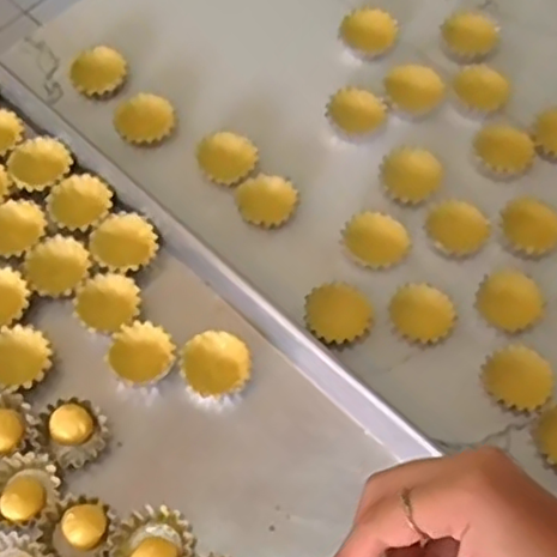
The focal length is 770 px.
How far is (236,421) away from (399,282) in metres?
0.147

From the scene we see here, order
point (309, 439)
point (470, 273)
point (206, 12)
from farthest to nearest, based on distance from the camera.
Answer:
1. point (206, 12)
2. point (470, 273)
3. point (309, 439)

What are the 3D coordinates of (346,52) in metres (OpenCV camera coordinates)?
(0.053, -0.176, 0.636)

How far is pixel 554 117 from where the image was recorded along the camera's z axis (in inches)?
23.25

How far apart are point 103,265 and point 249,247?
0.100 meters

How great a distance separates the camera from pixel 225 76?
2.139ft

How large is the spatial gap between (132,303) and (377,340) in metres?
0.165

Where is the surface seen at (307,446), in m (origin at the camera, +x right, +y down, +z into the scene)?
(0.018, 0.105, 0.474)

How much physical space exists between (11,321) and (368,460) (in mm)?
247

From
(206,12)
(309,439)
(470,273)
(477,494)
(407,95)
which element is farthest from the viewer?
(206,12)

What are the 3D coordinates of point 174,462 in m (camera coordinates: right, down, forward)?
(-0.066, 0.116, 0.476)

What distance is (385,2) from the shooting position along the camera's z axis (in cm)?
69.3

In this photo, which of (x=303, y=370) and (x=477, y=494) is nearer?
(x=477, y=494)

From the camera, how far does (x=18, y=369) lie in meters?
0.487

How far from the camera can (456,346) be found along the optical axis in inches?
20.24

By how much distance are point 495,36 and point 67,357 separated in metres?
0.409

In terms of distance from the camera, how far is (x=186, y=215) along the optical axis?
0.559 m

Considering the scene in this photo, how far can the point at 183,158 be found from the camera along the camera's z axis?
22.89 inches

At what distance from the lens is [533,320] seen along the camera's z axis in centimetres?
50.7

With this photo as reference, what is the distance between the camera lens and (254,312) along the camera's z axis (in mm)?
508

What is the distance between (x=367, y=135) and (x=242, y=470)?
0.881ft

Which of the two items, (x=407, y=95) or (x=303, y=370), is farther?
(x=407, y=95)

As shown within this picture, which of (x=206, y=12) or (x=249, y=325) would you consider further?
(x=206, y=12)
